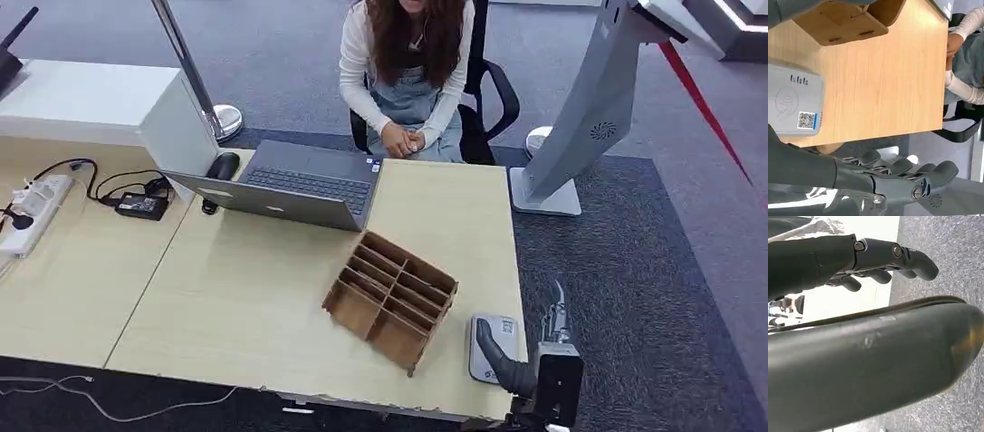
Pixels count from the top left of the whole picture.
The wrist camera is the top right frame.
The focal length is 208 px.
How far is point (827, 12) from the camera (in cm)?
23.4
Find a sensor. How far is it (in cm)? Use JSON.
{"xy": [788, 103], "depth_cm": 25.0}
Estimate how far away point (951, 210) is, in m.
1.132
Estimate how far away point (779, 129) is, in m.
0.245
